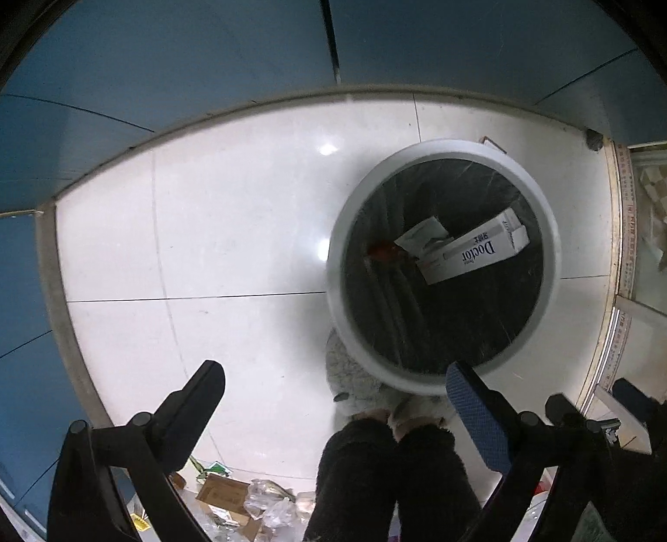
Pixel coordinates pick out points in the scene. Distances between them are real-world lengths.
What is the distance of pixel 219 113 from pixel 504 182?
48.4 centimetres

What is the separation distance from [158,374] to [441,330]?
2.281 feet

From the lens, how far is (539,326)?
0.209 m

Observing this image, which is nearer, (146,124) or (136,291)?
(146,124)

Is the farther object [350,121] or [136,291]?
[136,291]

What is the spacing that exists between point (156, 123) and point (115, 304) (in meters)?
0.498

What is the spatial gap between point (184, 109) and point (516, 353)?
0.568m

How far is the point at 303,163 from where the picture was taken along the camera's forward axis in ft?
1.493

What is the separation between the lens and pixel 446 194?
295 mm

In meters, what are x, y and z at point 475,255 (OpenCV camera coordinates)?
(0.163, -0.020, 0.275)

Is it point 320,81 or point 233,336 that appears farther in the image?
point 233,336

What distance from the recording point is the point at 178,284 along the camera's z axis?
1.695ft

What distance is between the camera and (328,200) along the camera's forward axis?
1.518 ft

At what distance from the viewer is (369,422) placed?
16.78 inches

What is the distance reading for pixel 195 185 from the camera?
477 mm

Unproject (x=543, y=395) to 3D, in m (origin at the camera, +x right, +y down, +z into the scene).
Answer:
(0.564, 0.323, 0.489)

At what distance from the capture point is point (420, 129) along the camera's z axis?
426 mm

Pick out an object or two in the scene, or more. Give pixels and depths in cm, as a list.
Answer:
- pale paper packet (422,235): 39.0 cm
